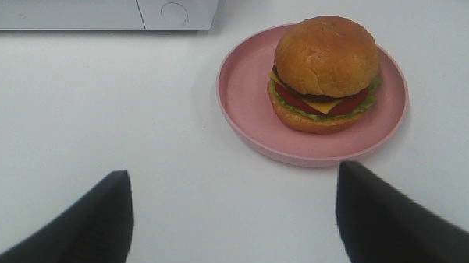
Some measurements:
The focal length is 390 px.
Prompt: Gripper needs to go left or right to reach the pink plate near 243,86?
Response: right

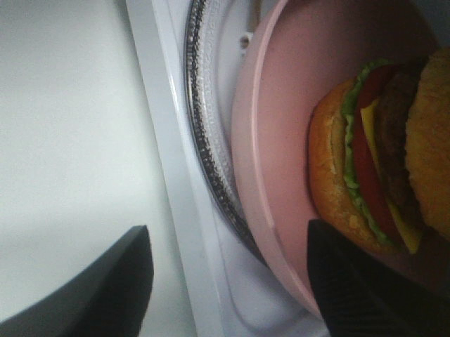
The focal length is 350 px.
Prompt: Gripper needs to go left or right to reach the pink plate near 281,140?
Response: right

